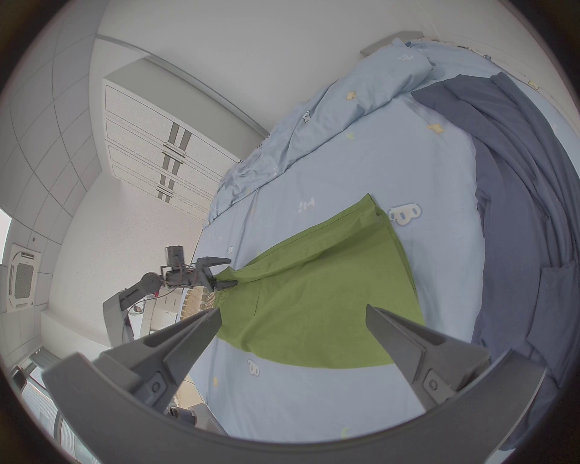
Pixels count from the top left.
**Question:** How far from the camera would you say the spot at pixel (199, 215) is? Answer in cm. A rough figure will do. Answer in JSON.
**Answer:** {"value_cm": 223}

**Question:** What's the range from the camera to the spot at pixel (300, 114)? Answer in cm. A rough figure will do. Answer in JSON.
**Answer:** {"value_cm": 53}

**Question:** Give the depth of the spot at pixel (376, 351) relative to the camera. Answer in cm. A rough figure will do. Answer in JSON.
**Answer:** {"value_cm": 14}

**Question:** Is the camera closer to the spot at pixel (355, 135) than to the spot at pixel (375, 197)? Answer in JSON.
**Answer:** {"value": false}

**Question:** How far do you reckon the spot at pixel (312, 324) is from the spot at pixel (199, 215)? Answer in cm. A rough figure will do. Answer in JSON.
**Answer:** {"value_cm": 252}

**Question:** Tell me the depth offset from the spot at pixel (312, 324) to the spot at pixel (241, 247). Answer in cm. A rough figure will do. Answer in JSON.
**Answer:** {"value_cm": 36}

